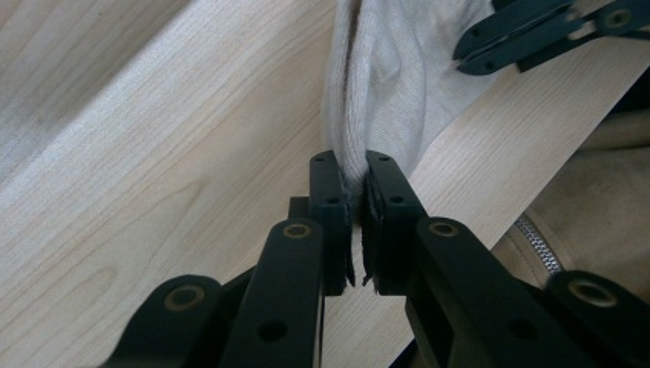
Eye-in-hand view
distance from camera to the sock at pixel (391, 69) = 12.3 cm
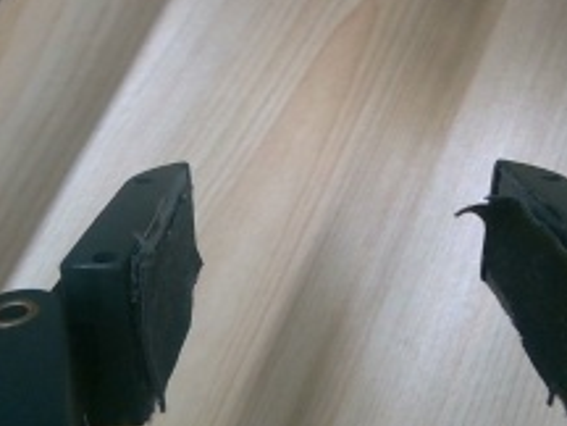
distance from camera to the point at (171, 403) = 14.6 cm
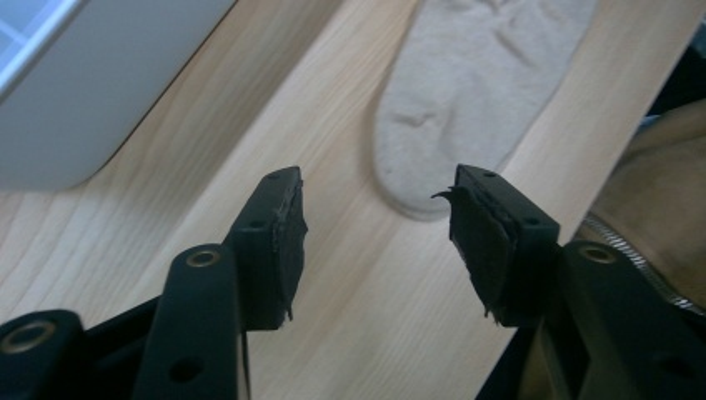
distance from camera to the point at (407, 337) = 18.5 cm
